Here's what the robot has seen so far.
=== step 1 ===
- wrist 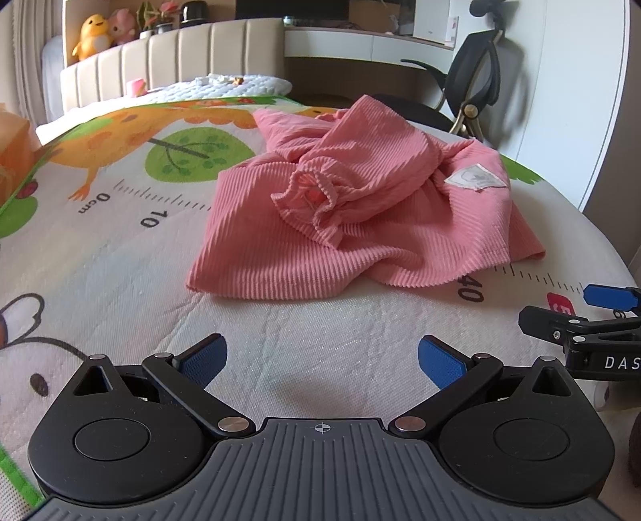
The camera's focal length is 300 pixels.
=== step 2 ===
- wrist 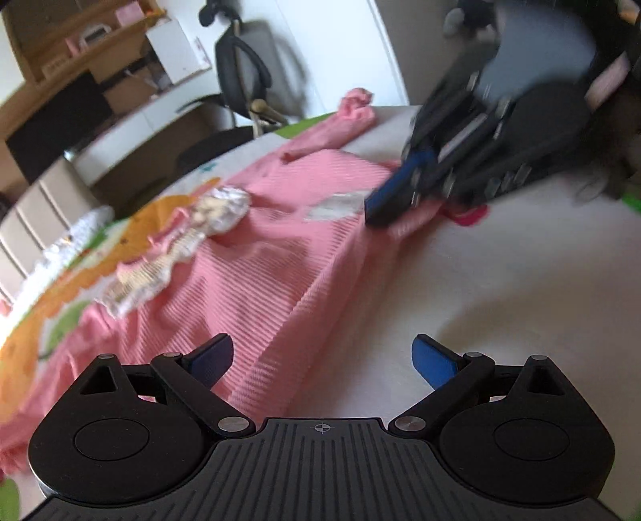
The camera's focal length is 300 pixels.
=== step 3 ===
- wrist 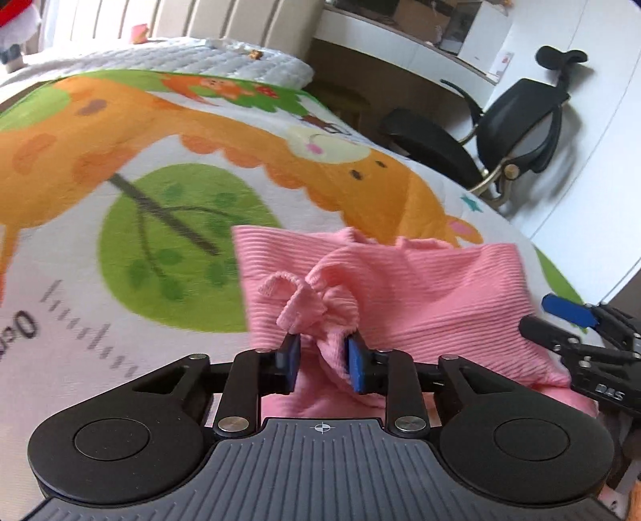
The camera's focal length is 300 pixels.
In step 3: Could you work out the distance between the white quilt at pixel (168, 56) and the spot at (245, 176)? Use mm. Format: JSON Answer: {"answer_mm": 752}
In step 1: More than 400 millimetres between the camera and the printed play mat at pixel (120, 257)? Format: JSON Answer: {"answer": false}
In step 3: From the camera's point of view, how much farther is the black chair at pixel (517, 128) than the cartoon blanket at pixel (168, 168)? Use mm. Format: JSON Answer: {"answer_mm": 544}
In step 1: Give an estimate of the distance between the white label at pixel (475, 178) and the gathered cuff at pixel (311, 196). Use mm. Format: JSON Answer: {"answer_mm": 162}
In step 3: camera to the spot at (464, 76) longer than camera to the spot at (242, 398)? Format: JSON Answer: {"answer": true}
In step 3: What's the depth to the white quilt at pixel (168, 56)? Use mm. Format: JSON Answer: {"answer_mm": 627}
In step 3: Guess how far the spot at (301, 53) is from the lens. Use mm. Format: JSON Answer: {"answer_mm": 1021}
